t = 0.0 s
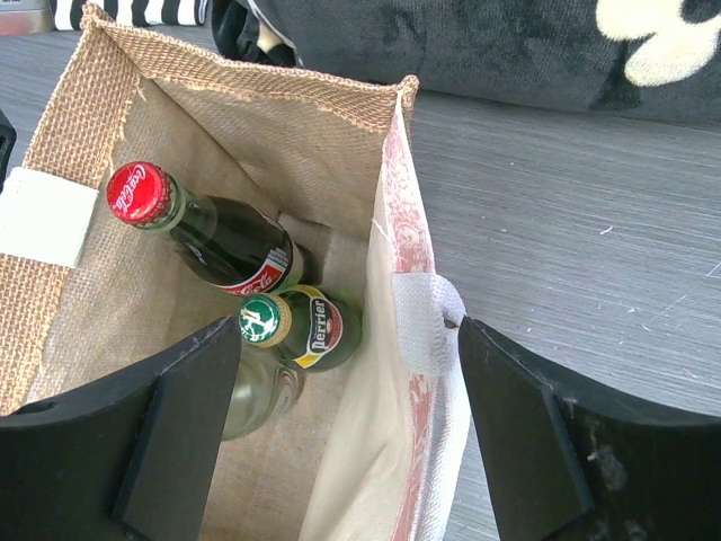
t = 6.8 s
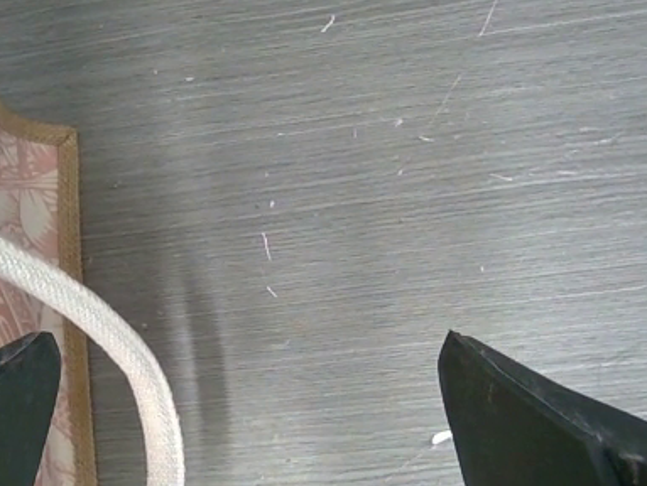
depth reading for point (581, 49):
395 millimeters.
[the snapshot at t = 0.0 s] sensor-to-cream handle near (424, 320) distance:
163 millimeters.
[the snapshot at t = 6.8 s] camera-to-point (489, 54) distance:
395 millimeters.
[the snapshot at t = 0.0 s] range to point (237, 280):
271 millimeters.
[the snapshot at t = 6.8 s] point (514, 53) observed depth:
395 millimeters.
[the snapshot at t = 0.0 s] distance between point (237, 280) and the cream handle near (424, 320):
146 millimeters.
